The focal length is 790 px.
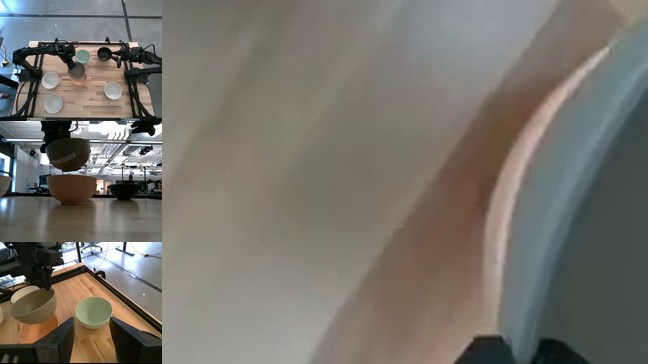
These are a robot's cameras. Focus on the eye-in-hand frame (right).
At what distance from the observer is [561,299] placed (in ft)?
0.40

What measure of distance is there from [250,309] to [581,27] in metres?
0.16

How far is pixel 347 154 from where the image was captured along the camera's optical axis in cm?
27.4

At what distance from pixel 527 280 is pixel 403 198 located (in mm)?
180

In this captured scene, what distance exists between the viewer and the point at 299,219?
271mm

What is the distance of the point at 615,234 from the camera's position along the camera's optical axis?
12.8 centimetres

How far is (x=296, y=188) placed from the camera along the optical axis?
27.0 cm

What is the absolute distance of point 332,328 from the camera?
27.4 cm

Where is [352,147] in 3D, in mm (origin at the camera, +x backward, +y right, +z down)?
(-274, -17, -12)

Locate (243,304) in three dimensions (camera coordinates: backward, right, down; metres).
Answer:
(-0.267, -0.054, 0.042)

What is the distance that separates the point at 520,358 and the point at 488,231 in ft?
0.62

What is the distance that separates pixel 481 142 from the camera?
0.931 feet

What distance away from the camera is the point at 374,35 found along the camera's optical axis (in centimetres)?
27.5

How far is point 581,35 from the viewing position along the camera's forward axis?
0.955 ft

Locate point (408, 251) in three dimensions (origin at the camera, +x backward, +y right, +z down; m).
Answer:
(-0.279, 0.002, 0.025)

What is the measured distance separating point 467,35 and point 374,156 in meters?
0.05
